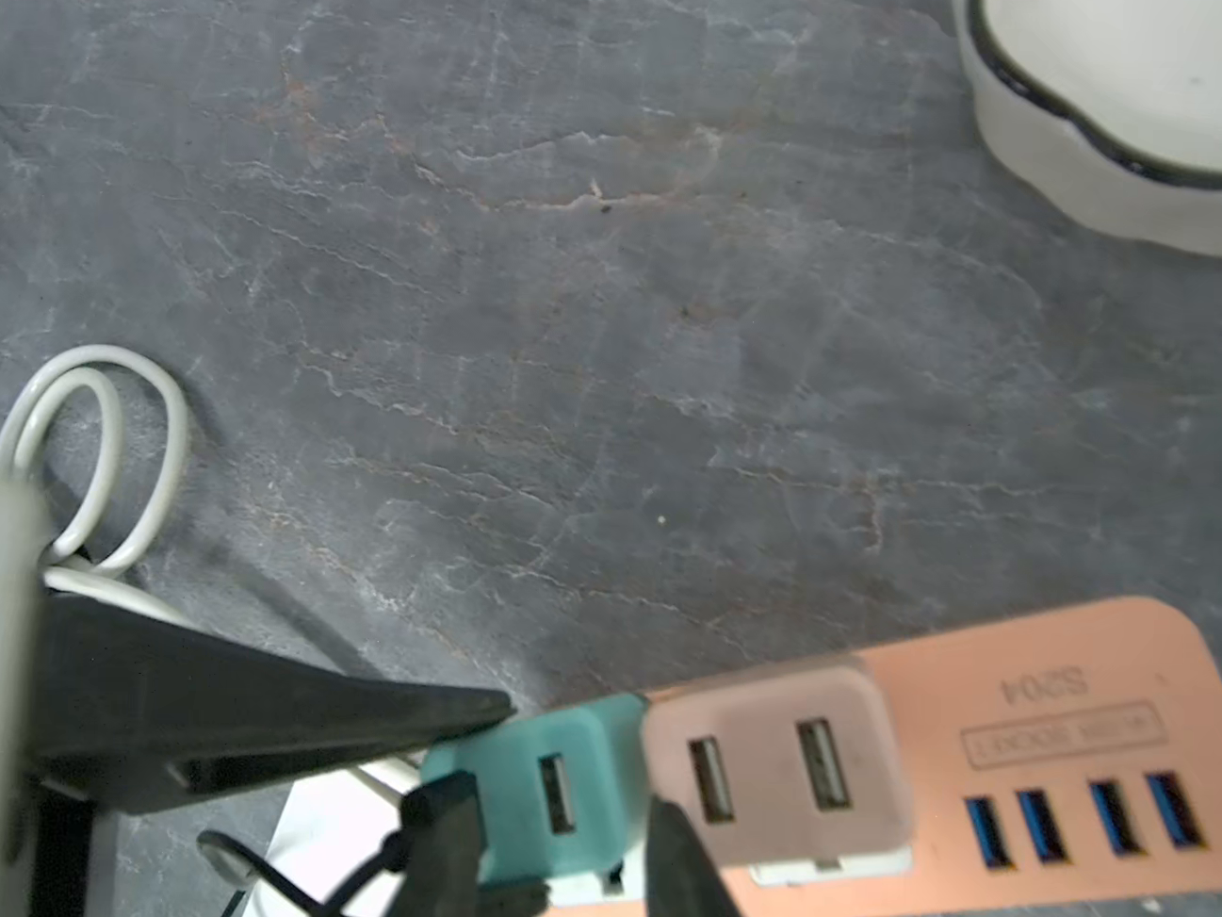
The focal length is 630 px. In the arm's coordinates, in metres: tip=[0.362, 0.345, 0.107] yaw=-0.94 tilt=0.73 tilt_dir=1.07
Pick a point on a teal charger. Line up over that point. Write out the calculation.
Teal charger: pixel (537, 793)
Where the gripper would land: (601, 802)
Gap right in the picture ~ -0.012 m
Gap up in the picture ~ 0.000 m
Picture right, in the arm's axes = (cos(yaw), sin(yaw)) = (cos(-0.94), sin(-0.94)) = (0.590, -0.808)
Picture up, in the arm's axes = (-sin(yaw), cos(yaw)) = (0.808, 0.590)
Move = gap right * picture right + gap up * picture up = -0.012 * (0.590, -0.808) + 0.000 * (0.808, 0.590) = (-0.007, 0.010) m
New position = tip + move = (0.362, 0.345) + (-0.007, 0.010) = (0.355, 0.355) m
Length of the move = sqrt((-0.007)**2 + 0.010**2) = 0.012 m
Lined up before the move (within 0.02 m)? 0.012 < 0.02, so yes
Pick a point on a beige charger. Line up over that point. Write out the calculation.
Beige charger: pixel (774, 771)
Where the gripper would land: (601, 802)
Gap right in the picture ~ 0.029 m
Gap up in the picture ~ 0.007 m
Picture right, in the arm's axes = (cos(yaw), sin(yaw)) = (cos(-0.94), sin(-0.94)) = (0.590, -0.808)
Picture up, in the arm's axes = (-sin(yaw), cos(yaw)) = (0.808, 0.590)
Move = gap right * picture right + gap up * picture up = 0.029 * (0.590, -0.808) + 0.007 * (0.808, 0.590) = (0.023, -0.019) m
New position = tip + move = (0.362, 0.345) + (0.023, -0.019) = (0.385, 0.326) m
Length of the move = sqrt(0.023**2 + (-0.019)**2) = 0.030 m
Lined up before the move (within 0.02 m)? 0.030 >= 0.02, so no
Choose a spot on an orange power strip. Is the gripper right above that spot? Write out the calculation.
Orange power strip: pixel (1046, 762)
Where the gripper would land: (601, 802)
Gap right in the picture ~ 0.078 m
Gap up in the picture ~ 0.004 m
Picture right, in the arm's axes = (cos(yaw), sin(yaw)) = (cos(-0.94), sin(-0.94)) = (0.590, -0.808)
Picture up, in the arm's axes = (-sin(yaw), cos(yaw)) = (0.808, 0.590)
Move = gap right * picture right + gap up * picture up = 0.078 * (0.590, -0.808) + 0.004 * (0.808, 0.590) = (0.049, -0.061) m
New position = tip + move = (0.362, 0.345) + (0.049, -0.061) = (0.411, 0.284) m
Length of the move = sqrt(0.049**2 + (-0.061)**2) = 0.078 m
Lined up (within 0.02 m)? 0.078 >= 0.02, so no
